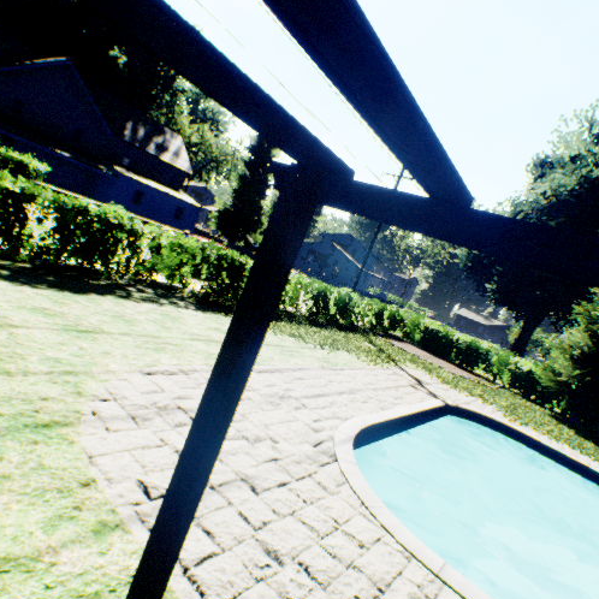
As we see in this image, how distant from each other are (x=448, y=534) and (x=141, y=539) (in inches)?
388

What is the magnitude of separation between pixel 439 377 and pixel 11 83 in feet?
142

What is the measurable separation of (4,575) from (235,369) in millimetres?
2026

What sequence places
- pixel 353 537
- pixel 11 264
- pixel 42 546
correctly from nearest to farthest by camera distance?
pixel 42 546
pixel 353 537
pixel 11 264

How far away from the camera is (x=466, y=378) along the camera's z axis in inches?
732

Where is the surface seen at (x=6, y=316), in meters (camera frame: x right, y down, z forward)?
(-4.48, 0.29, 6.31)

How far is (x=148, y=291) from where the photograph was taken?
11395mm

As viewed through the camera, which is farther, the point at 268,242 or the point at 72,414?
the point at 72,414

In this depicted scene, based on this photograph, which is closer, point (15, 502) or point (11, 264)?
point (15, 502)

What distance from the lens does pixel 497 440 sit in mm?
12159

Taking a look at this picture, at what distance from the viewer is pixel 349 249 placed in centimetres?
7429

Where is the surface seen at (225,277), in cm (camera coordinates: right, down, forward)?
(-250, -73, 1358)

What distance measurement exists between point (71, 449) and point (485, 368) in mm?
23020

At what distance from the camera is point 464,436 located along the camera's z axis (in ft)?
40.4

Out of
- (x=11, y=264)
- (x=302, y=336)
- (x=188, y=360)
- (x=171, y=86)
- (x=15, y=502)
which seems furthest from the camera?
(x=171, y=86)

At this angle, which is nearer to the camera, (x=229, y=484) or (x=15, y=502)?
(x=15, y=502)

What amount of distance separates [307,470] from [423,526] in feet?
23.8

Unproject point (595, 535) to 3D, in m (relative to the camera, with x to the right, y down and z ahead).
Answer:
(8.69, 6.94, 10.32)

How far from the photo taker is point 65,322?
6928 mm

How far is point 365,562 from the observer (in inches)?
145

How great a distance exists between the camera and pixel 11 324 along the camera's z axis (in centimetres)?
612

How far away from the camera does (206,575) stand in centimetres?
298

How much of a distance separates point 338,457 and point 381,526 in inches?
51.4
